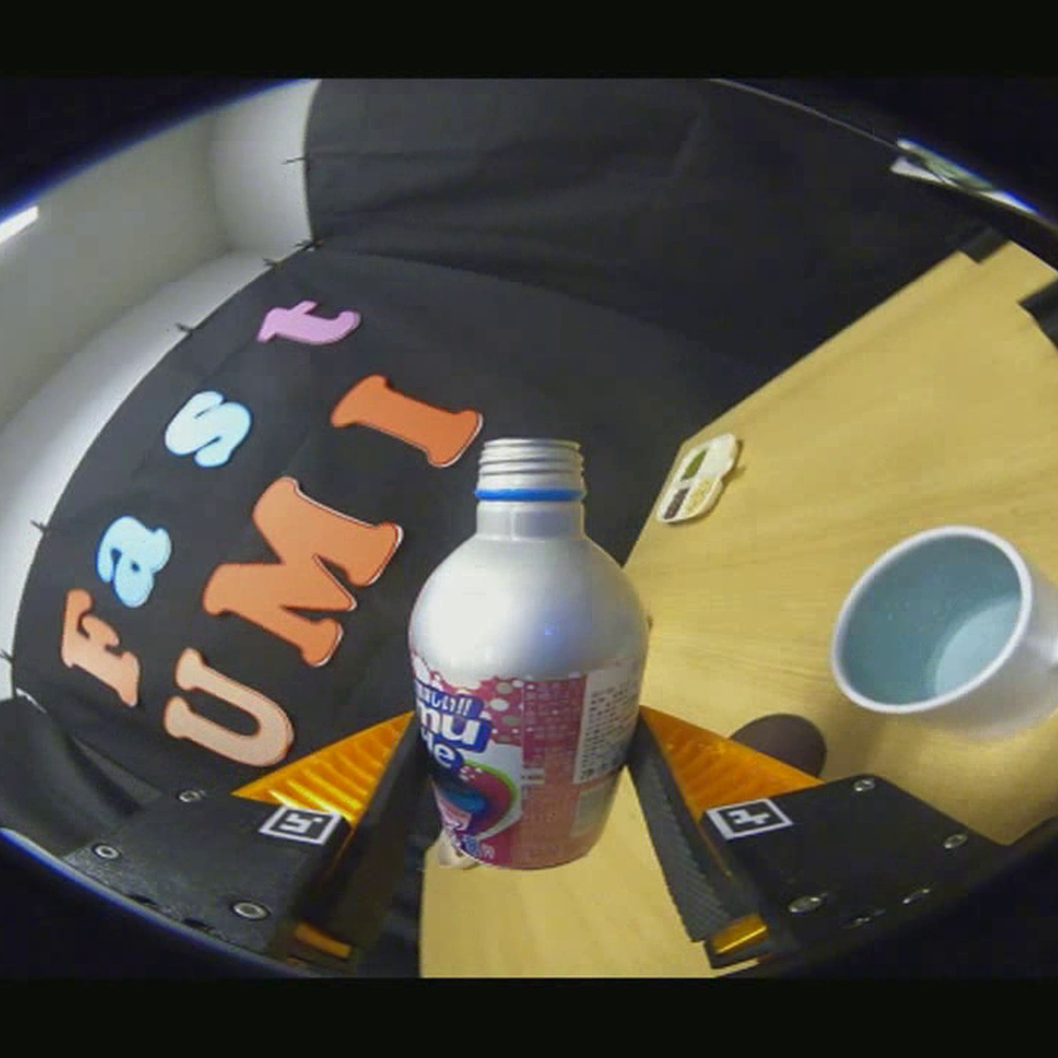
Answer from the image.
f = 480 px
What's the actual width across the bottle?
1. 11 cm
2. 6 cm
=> 2.
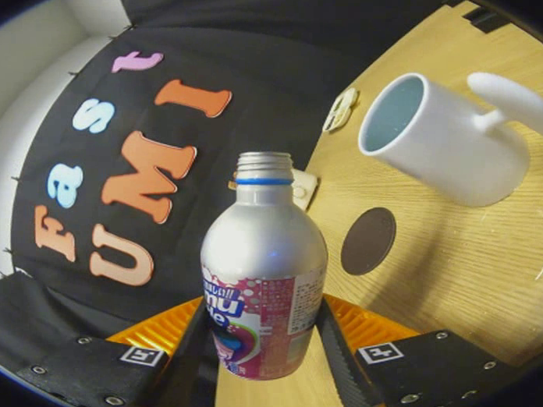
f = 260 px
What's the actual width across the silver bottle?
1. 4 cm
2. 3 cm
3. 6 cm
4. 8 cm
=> 3.
